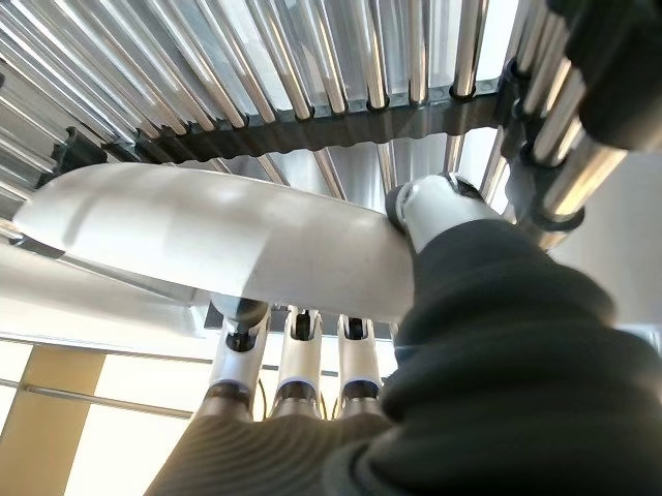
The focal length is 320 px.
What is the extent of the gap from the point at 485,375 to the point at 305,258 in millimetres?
58

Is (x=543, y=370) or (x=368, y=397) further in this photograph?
(x=368, y=397)

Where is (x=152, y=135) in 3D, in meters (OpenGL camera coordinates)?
(-0.079, 0.053, -0.145)

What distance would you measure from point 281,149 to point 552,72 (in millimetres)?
101

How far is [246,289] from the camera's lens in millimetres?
93

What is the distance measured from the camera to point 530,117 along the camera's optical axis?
9.4cm

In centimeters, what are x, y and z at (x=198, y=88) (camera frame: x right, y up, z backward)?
(-5.0, 6.5, -12.4)

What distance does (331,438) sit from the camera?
63 millimetres

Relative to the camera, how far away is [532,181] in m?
0.089

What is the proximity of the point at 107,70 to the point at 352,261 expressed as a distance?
11.9 centimetres

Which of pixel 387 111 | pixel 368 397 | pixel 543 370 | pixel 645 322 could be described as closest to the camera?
pixel 543 370

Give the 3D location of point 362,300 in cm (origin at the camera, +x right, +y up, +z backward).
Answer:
(1.1, -1.5, -9.4)

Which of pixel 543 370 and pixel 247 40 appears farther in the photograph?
pixel 247 40

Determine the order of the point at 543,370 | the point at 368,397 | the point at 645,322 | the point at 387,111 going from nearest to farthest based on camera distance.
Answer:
1. the point at 543,370
2. the point at 368,397
3. the point at 387,111
4. the point at 645,322

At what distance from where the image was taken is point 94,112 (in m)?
0.134

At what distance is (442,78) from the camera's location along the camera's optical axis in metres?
0.108

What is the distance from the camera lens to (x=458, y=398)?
4.5 centimetres

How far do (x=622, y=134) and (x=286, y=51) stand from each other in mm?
94

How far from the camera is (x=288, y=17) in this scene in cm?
9.7

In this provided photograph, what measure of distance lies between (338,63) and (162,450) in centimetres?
42.3

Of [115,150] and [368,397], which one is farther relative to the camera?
[115,150]

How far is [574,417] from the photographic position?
0.130 ft

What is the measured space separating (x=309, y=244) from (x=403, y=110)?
6.6cm
